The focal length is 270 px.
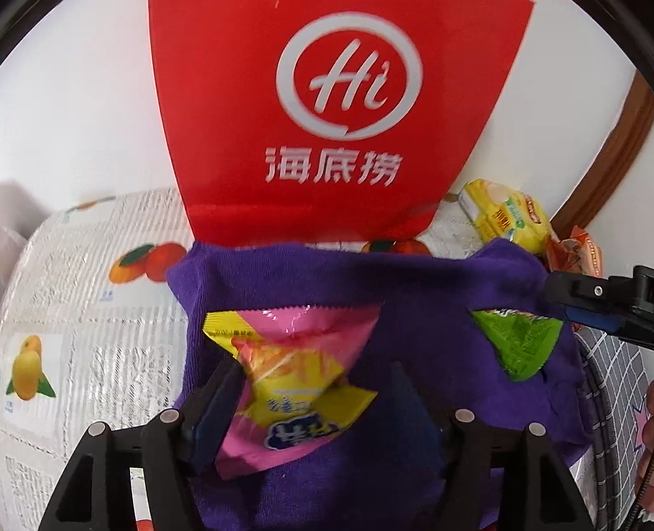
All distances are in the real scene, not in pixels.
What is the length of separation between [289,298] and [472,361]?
0.160 m

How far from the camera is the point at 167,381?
0.150 metres

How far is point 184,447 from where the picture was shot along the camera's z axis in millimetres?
57

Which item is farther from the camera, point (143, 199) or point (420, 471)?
point (143, 199)

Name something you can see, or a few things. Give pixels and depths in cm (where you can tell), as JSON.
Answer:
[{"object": "table cover", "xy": [80, 304]}, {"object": "bag", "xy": [335, 110], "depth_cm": 14.3}, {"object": "snack packet", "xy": [286, 374], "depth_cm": 10.9}]

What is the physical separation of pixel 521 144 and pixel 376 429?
0.424 m

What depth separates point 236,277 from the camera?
0.179m

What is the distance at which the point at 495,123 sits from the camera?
0.899 feet

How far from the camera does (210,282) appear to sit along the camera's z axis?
0.549 feet

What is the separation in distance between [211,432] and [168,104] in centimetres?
16.7

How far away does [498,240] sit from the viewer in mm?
258

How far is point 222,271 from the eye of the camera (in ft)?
0.577

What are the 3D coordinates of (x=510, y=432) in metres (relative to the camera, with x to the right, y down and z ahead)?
(0.062, 0.053, 0.061)

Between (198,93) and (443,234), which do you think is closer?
(198,93)

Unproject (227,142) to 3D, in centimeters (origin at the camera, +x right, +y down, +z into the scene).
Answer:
(-6.1, -7.9, 14.9)

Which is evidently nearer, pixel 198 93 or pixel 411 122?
pixel 198 93

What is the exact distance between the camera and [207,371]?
13.5cm

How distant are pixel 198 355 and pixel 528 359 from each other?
242mm
